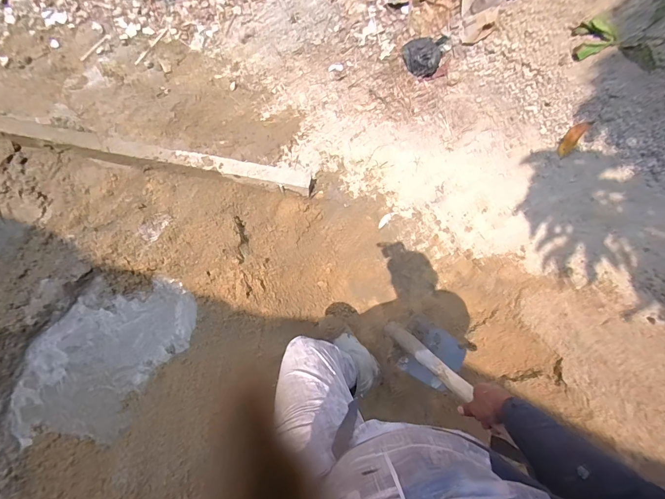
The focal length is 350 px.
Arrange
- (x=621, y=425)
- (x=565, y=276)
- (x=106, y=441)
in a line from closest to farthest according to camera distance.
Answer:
(x=621, y=425) < (x=106, y=441) < (x=565, y=276)

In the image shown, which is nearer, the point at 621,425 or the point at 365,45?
the point at 621,425

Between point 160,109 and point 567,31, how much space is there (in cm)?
189.2

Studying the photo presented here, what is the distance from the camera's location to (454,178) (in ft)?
5.057

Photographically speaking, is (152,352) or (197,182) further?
(197,182)

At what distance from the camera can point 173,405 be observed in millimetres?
1098

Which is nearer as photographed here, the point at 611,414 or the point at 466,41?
the point at 611,414

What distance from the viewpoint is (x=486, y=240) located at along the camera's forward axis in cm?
148.7

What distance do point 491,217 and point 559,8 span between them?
1002mm

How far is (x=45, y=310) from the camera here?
3.855 feet

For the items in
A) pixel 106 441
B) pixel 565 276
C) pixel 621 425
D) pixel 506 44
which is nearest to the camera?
pixel 621 425

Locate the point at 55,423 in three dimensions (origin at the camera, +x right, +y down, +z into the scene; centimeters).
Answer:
(-89.0, 55.9, 111.0)

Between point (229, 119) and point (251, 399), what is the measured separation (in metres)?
1.237

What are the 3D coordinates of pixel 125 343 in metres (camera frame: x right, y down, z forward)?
(-0.716, 0.324, 1.194)

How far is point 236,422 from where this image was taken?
1090 mm

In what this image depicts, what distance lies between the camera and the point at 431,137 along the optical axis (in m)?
1.603

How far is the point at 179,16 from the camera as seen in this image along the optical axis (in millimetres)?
1791

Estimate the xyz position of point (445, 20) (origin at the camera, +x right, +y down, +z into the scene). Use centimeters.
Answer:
(57.7, -117.5, 175.7)

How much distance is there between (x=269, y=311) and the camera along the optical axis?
1.226m

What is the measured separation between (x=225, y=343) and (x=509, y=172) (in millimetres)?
1395

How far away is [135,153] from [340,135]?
90.3cm

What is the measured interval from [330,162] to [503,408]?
4.024 feet

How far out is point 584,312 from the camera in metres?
1.319
